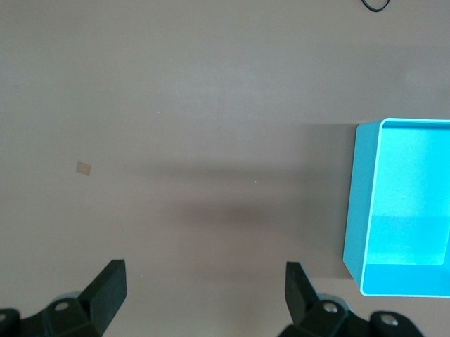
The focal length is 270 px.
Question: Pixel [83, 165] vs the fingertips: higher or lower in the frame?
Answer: higher

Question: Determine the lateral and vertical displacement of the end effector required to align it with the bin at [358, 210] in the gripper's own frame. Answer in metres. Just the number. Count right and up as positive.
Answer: 0.265, -0.059

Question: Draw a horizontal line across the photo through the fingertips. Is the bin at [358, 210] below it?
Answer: no

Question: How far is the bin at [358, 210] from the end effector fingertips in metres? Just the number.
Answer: 0.437

